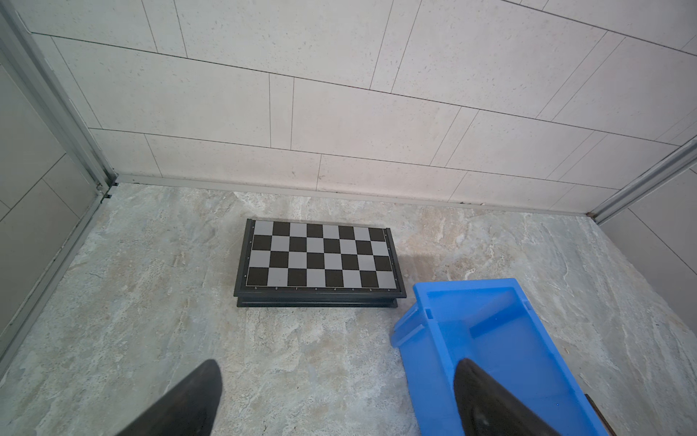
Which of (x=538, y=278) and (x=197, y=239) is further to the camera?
(x=538, y=278)

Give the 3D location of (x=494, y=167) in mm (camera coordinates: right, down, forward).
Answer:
(333, -116, 529)

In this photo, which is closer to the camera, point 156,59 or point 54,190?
point 156,59

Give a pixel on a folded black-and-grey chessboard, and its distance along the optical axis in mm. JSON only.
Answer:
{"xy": [317, 257], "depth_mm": 373}

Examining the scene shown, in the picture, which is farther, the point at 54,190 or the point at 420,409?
the point at 54,190

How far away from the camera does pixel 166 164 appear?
1.515ft

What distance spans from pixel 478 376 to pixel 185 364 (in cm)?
33.6

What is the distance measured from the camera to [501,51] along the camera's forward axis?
0.364m

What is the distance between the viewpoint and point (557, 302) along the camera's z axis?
0.450 meters

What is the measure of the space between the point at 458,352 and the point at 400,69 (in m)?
0.407

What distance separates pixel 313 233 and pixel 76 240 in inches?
14.35

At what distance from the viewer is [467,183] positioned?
556mm

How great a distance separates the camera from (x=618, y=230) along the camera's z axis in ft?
2.024

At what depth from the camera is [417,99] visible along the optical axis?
1.340 feet

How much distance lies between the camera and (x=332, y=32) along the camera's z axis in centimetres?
33.2

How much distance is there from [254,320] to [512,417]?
12.96 inches

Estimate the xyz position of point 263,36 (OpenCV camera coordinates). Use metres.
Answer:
(-0.105, -0.237, 0.329)

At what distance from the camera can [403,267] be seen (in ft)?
1.430
